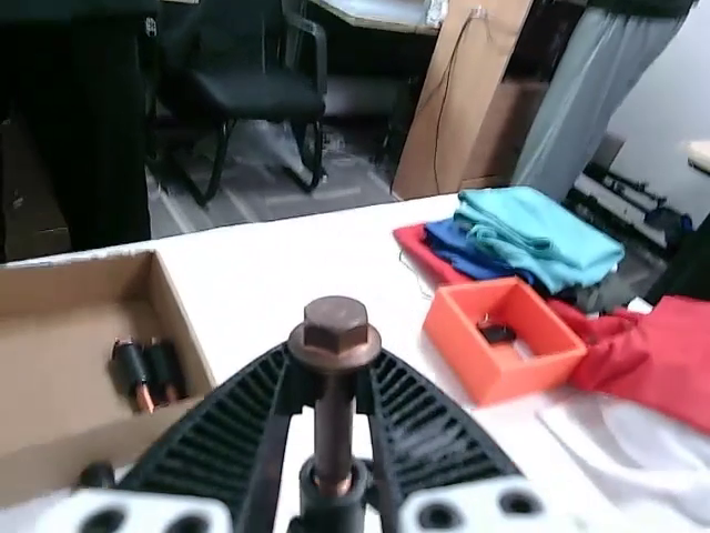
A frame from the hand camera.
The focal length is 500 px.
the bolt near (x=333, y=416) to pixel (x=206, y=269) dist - 38 cm
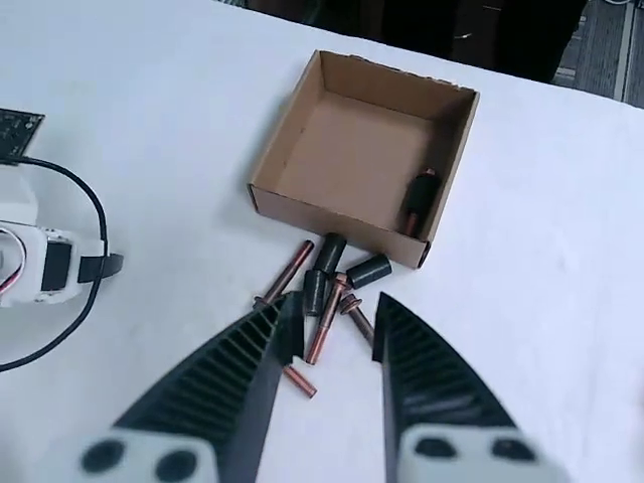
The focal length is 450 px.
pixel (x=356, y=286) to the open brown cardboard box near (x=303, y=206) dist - 8 cm
